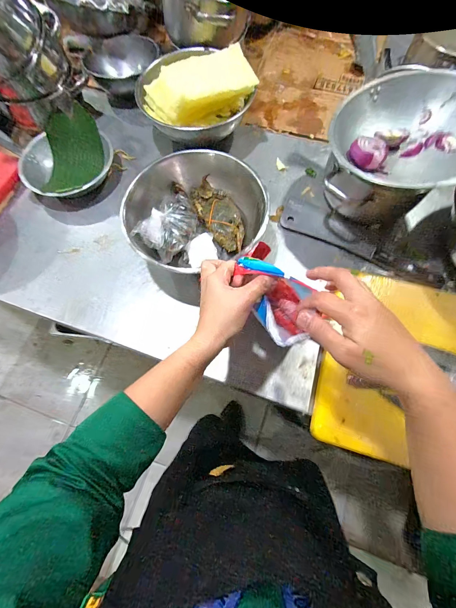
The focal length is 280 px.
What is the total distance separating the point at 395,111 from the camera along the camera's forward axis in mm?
511

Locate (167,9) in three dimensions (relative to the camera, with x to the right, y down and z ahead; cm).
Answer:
(-14.2, -69.3, 65.1)

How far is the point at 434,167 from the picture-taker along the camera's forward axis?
0.486m

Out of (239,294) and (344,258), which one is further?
(344,258)

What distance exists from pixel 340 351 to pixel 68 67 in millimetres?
836

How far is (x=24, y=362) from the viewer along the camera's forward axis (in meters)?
1.389

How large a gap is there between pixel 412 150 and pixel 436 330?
1.099 feet

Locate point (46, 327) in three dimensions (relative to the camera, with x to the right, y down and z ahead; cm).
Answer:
(-94.4, 12.4, 143.5)

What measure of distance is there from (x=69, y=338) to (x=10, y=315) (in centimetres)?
31.3

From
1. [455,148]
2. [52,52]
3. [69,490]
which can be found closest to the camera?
[69,490]

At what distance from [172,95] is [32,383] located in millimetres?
1449

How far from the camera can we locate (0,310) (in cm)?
139.4

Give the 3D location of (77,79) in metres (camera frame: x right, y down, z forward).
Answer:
(-0.355, -0.530, 0.653)

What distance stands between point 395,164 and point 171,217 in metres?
0.432

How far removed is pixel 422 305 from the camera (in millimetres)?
504

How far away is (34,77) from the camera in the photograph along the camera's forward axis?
58.6 cm

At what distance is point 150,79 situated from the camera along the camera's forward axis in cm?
62.3

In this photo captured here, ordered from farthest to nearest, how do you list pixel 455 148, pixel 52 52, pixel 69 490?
pixel 52 52
pixel 455 148
pixel 69 490

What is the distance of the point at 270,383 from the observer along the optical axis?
0.477 m

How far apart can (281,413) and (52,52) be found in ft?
4.339

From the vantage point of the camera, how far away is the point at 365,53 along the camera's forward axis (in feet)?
1.606

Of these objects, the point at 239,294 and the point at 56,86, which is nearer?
the point at 239,294

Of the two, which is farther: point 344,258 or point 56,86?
point 56,86
